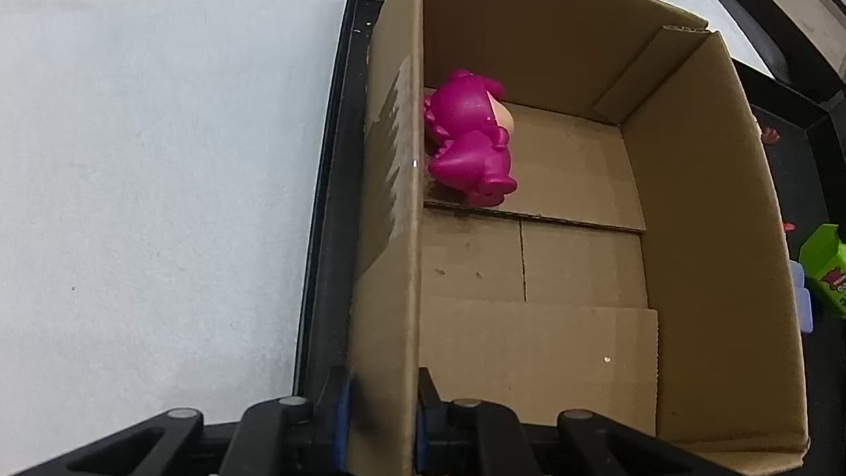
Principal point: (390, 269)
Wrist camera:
> Relative to the camera, what is the 3D location of the pink dinosaur toy? Give three values in millimeters along the axes x right, y down, z forward.
(39, -58, 218)
